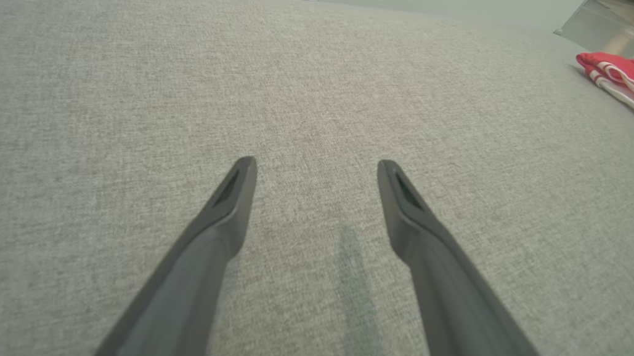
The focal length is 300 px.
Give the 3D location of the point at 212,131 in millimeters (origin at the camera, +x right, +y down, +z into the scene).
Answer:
(-49, -22, 137)

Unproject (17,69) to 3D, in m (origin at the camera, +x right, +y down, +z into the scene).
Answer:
(-0.144, -0.052, 0.129)

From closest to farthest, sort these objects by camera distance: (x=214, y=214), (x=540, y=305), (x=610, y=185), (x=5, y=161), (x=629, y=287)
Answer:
(x=214, y=214) < (x=5, y=161) < (x=540, y=305) < (x=629, y=287) < (x=610, y=185)

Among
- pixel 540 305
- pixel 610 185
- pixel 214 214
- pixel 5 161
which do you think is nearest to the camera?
pixel 214 214

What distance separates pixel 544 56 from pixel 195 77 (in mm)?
392

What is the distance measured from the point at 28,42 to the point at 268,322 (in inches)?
7.34

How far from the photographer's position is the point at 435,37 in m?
0.289

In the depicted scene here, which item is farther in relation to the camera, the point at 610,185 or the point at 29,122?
the point at 610,185

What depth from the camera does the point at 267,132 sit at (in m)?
0.146

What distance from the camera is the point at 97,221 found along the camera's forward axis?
0.101m

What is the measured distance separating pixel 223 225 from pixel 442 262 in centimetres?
5.3

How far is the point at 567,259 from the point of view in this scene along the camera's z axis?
0.495 feet

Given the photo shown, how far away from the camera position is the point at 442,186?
0.512 feet

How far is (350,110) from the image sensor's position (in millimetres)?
173

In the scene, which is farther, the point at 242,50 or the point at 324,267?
the point at 242,50

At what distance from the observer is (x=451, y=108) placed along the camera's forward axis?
204 millimetres

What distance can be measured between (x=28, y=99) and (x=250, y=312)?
0.134 meters

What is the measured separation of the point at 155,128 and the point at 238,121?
1.47 inches

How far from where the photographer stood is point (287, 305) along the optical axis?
0.343 ft

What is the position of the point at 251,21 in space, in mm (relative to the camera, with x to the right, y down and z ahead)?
(-49, -118, 215)

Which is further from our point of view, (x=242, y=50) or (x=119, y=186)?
(x=242, y=50)

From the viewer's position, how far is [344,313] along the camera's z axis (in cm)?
10.9

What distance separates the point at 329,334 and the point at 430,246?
0.168ft
